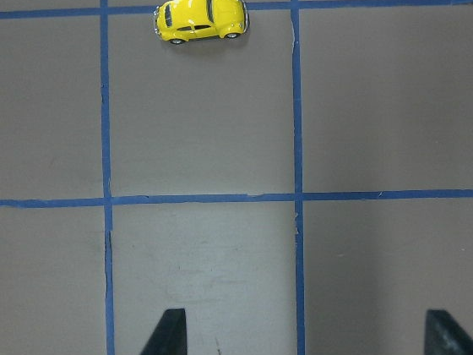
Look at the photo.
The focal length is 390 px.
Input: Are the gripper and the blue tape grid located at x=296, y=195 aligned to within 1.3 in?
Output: Yes.
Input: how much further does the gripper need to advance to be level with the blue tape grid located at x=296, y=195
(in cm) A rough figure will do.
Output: About 33 cm.
